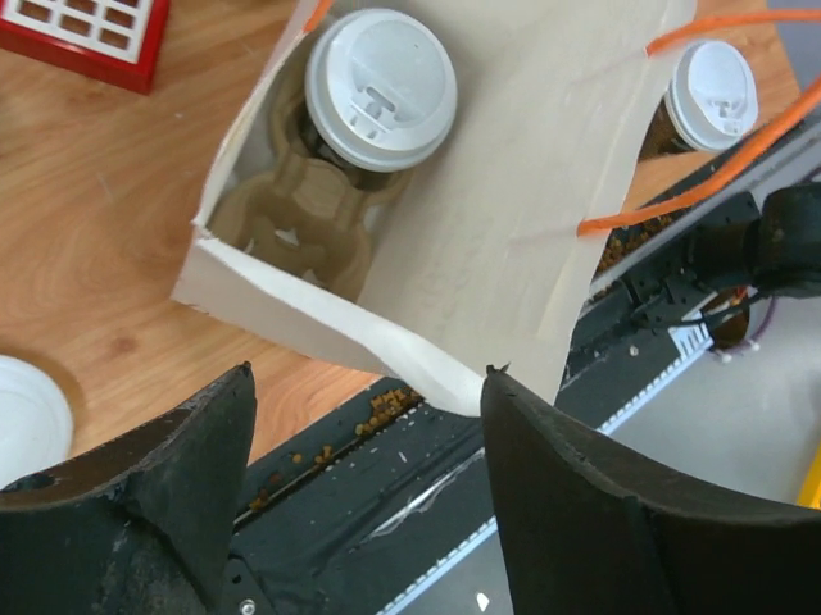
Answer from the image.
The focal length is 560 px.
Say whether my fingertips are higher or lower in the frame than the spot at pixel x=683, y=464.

higher

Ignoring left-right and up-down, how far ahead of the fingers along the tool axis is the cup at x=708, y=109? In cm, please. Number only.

31.2

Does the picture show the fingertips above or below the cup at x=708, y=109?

below

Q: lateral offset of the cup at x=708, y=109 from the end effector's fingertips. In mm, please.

right 261

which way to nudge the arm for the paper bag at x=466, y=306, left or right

right

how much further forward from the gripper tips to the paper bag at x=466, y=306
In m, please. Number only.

0.071

